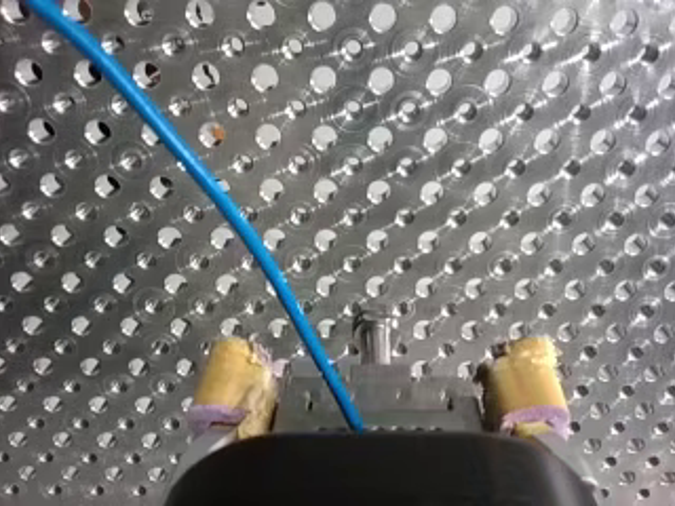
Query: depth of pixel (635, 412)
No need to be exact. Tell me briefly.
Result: Approximately 274 mm.
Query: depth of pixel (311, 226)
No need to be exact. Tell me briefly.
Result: 243 mm or so.
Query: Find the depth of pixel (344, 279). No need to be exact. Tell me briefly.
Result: About 252 mm.
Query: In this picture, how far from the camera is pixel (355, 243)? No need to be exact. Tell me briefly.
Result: 245 mm from the camera.
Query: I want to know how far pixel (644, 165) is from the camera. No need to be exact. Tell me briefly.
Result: Depth: 228 mm.
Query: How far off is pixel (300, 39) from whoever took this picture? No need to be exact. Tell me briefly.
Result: Roughly 214 mm.
